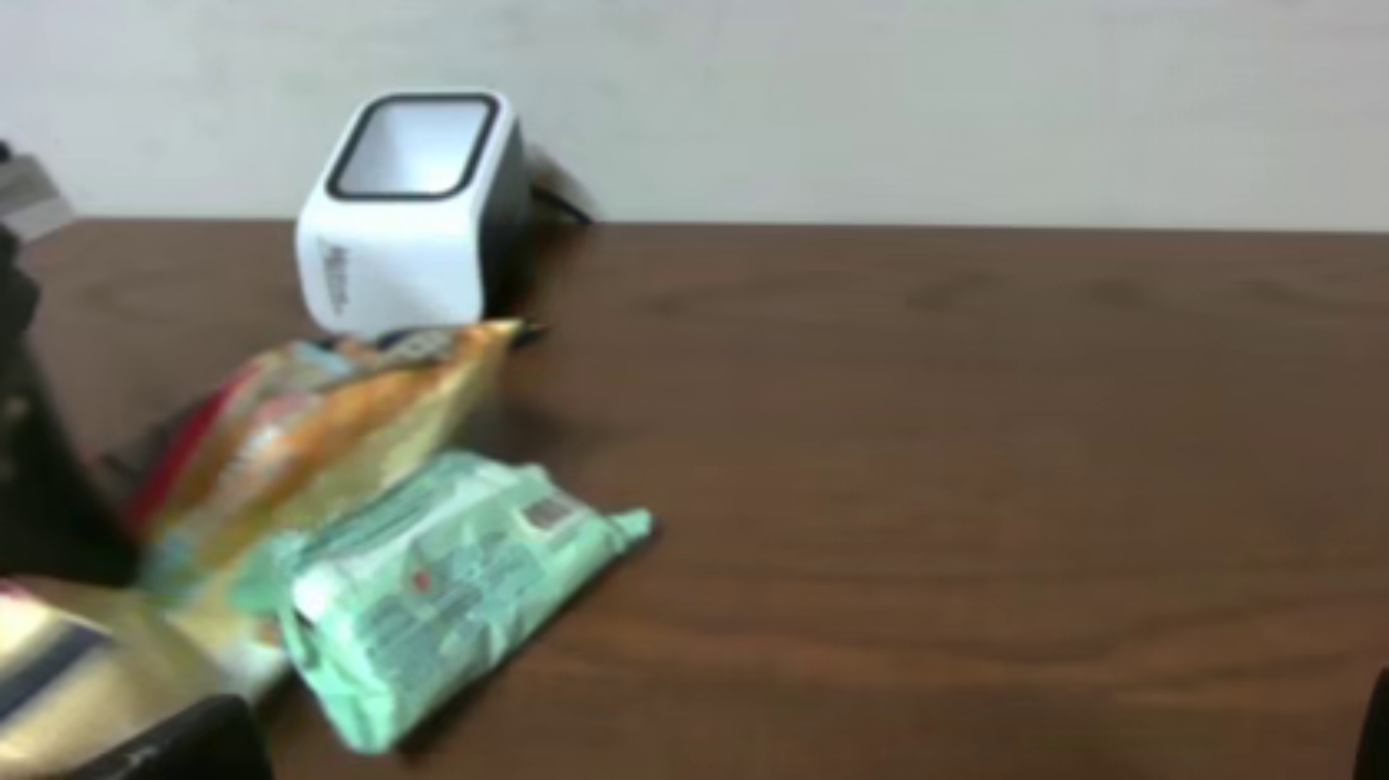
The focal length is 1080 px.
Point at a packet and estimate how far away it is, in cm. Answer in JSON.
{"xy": [408, 593], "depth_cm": 30.6}
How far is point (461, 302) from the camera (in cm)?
49.2
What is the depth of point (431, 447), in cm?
35.8
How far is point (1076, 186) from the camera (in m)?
0.591
